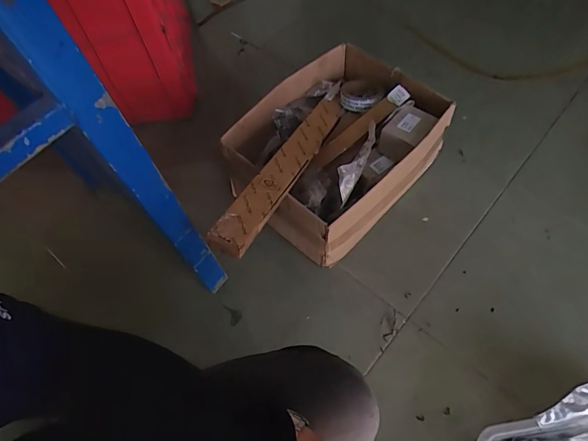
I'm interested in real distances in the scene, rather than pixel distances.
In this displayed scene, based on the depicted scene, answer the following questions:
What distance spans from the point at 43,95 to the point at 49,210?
0.83m

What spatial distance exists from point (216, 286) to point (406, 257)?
419 mm

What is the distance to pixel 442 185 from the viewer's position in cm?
96.3

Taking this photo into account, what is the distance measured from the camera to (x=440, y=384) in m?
0.76

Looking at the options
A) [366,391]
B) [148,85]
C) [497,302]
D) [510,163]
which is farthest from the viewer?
[148,85]

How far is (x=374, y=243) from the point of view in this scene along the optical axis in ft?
2.93

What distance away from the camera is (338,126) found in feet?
2.98

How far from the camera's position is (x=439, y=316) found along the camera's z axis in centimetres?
82.0

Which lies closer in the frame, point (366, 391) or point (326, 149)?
point (366, 391)

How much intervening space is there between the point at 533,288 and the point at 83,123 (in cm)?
87.2

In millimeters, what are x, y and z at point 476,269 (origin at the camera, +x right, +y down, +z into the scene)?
(395, 106, 868)

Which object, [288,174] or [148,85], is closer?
[288,174]

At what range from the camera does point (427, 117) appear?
824 millimetres

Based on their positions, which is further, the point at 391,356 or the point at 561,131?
the point at 561,131

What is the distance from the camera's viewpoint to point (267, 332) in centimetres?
83.1

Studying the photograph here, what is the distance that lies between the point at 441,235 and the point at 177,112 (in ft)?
2.64

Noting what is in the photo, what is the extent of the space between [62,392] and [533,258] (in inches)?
35.07

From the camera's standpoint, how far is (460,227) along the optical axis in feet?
2.99

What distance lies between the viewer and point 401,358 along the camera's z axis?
0.79 metres

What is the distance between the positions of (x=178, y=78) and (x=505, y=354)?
0.99 metres

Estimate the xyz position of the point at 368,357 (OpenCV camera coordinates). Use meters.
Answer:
(0.146, 0.271, 0.792)

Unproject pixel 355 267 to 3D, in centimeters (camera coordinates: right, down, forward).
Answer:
(13.3, 10.2, 87.1)

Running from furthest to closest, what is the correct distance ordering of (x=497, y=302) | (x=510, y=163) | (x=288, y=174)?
1. (x=510, y=163)
2. (x=497, y=302)
3. (x=288, y=174)
